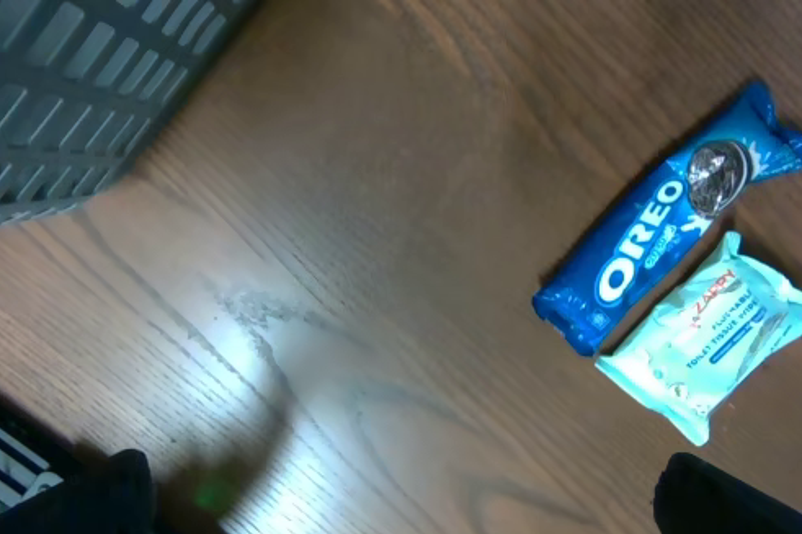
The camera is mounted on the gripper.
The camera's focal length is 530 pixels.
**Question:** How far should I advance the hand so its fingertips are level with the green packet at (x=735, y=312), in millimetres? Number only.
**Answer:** 236

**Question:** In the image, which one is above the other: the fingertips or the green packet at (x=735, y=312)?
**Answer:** the green packet at (x=735, y=312)

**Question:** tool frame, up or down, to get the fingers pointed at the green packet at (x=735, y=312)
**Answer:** down

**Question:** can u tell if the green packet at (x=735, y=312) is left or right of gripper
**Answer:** right

